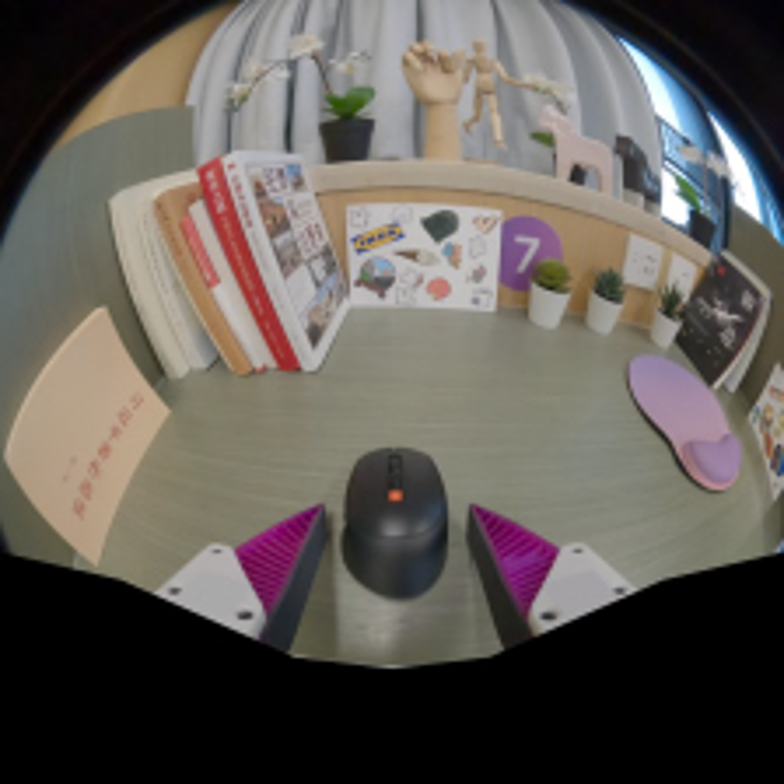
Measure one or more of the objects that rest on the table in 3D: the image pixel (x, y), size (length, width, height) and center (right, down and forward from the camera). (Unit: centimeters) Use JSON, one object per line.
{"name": "black computer mouse", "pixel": [397, 502], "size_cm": [9.2, 5.8, 4.7], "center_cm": [0.2, 8.0, 17.7]}

